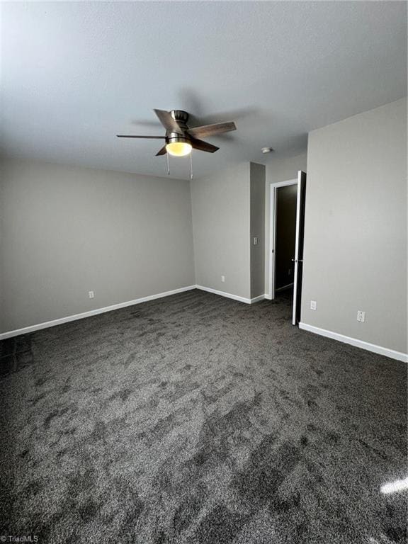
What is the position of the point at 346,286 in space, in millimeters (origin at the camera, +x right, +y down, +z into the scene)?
(1692, 173, 2664)

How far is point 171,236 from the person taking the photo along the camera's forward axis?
16.0ft

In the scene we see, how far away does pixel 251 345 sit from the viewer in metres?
2.82

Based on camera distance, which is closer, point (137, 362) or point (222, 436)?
point (222, 436)

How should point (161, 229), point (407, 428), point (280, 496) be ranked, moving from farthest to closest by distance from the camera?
point (161, 229) > point (407, 428) > point (280, 496)

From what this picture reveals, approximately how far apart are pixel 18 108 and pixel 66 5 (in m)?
1.25

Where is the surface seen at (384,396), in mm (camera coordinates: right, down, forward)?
(1564, 1074, 1933)

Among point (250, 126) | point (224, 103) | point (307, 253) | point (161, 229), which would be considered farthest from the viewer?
point (161, 229)

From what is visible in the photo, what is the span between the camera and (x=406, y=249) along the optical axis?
2.21 meters

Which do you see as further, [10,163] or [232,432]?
[10,163]

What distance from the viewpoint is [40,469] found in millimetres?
1438

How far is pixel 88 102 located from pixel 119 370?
2.58m

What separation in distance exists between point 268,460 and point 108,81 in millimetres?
2857

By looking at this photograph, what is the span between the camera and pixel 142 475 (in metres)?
1.39

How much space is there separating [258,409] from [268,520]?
28.7 inches

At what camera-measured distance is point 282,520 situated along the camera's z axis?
3.76 ft

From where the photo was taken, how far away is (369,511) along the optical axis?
1.17 metres

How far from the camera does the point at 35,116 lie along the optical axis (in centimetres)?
207

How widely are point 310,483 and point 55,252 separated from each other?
13.3 feet

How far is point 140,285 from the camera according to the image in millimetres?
4566

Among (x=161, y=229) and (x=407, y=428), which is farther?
(x=161, y=229)

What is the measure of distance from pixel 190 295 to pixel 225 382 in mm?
2836

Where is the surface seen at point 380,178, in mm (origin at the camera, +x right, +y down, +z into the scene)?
(1800, -956, 2277)
